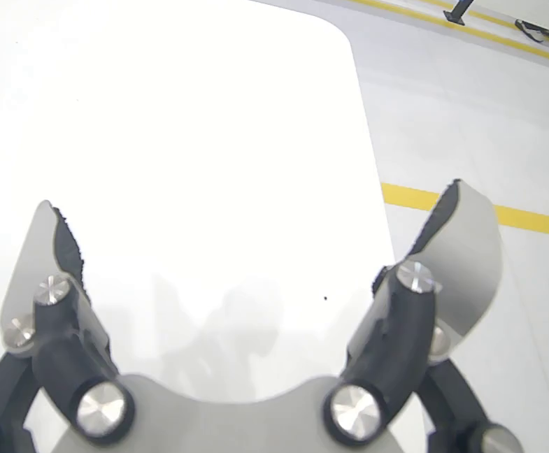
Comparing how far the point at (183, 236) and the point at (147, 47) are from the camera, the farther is the point at (147, 47).
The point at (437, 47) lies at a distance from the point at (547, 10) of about 91.3 cm.
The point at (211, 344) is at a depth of 20.2 cm.
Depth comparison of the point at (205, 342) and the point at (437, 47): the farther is the point at (437, 47).
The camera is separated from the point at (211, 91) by 29.5 cm.
